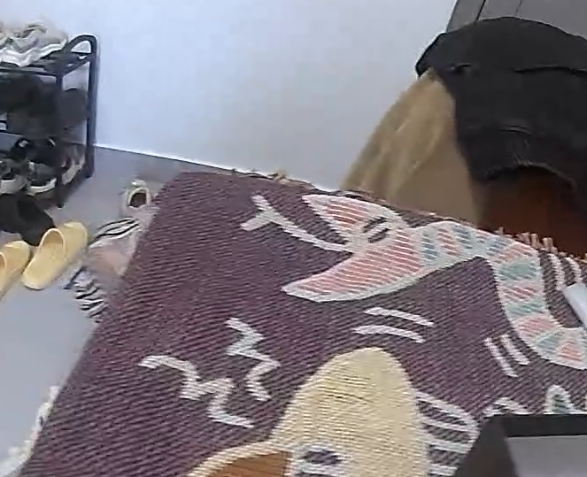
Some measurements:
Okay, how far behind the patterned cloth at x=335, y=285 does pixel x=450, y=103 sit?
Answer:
185 mm farther.
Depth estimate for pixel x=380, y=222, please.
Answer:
Maybe 386 mm.
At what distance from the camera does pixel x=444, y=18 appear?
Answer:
I'd say 1451 mm.
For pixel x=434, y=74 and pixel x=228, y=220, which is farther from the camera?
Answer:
It's pixel x=434, y=74.
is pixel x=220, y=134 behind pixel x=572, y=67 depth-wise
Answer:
Yes
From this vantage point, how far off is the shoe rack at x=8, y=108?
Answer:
That's 1542 mm.
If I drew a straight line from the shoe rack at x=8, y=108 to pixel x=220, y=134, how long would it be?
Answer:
Around 722 mm, point to point.
